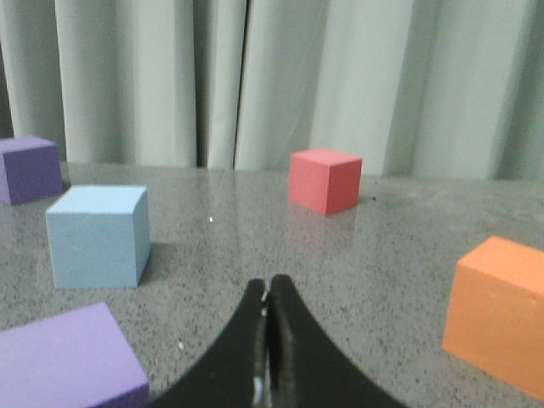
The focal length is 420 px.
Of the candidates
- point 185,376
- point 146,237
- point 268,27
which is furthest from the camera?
point 268,27

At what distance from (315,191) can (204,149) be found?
0.247 metres

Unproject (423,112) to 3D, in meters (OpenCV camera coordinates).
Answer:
(0.242, -0.128, 0.661)

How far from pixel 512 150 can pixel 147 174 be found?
568 millimetres

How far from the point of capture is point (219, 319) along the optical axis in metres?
0.290

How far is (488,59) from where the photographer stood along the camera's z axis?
0.611 meters

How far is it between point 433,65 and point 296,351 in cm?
64.8

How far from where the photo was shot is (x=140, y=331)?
0.903 ft

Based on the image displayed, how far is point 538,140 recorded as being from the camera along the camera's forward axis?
66.0 cm

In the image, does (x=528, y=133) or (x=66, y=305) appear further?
(x=528, y=133)

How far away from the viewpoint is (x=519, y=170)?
0.681 m

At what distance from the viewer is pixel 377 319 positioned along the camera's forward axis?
0.297 meters

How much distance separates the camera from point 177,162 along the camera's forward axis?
644 millimetres

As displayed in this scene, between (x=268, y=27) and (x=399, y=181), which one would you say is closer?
(x=268, y=27)

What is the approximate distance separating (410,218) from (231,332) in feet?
1.415

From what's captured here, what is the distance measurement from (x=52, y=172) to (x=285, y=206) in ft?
0.906

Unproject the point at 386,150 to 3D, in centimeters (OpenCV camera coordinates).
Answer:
(17.9, -6.6, 64.3)

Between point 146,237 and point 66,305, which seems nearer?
point 66,305

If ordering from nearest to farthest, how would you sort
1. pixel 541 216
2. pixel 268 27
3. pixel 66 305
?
pixel 66 305
pixel 541 216
pixel 268 27

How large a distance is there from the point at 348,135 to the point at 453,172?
0.182 metres

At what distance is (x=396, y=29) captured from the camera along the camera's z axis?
1.914 feet

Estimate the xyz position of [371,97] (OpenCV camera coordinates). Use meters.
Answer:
(0.151, -0.144, 0.626)

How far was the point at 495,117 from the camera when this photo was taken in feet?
2.075
